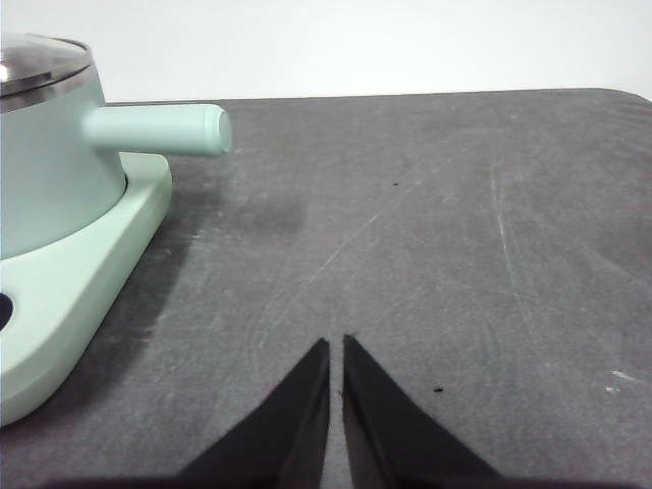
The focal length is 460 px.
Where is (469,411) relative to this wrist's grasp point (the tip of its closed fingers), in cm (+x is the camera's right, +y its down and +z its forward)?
(6.9, 5.7, 11.5)

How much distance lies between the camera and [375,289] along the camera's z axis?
31.9 centimetres

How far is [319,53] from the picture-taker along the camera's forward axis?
65.9cm

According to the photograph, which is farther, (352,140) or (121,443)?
(352,140)

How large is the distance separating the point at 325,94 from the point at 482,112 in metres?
0.23

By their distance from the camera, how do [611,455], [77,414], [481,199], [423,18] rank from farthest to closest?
[423,18], [481,199], [77,414], [611,455]

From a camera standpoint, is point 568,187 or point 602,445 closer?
point 602,445

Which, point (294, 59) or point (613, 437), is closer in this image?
point (613, 437)

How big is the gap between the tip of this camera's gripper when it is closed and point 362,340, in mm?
160

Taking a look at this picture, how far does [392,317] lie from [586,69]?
0.59m

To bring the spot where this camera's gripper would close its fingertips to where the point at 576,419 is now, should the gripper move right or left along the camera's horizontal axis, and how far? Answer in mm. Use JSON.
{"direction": "right", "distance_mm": 121}

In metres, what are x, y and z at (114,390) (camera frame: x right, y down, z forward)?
(-0.120, 0.081, 0.253)

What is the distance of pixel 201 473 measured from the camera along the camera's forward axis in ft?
0.22

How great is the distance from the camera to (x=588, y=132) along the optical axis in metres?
0.55

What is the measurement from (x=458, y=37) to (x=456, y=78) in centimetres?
5.7

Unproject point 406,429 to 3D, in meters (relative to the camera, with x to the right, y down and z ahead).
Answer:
(0.012, 0.031, 0.078)

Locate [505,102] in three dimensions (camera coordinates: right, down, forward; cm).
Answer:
(24.1, -19.8, 64.9)

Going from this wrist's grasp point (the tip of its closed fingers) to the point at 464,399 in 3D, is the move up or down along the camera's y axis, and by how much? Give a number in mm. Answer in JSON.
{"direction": "down", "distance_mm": 53}

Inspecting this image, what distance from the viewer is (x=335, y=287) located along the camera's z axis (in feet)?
1.05

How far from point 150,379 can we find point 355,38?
551 millimetres

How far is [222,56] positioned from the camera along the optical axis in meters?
0.66

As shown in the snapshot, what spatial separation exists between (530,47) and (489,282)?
48.7 cm

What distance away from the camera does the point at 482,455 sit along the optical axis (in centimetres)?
21.8

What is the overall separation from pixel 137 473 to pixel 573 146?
519 millimetres

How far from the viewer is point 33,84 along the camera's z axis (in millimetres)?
242

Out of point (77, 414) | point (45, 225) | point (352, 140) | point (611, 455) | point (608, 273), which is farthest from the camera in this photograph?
point (352, 140)

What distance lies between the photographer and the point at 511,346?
273 mm
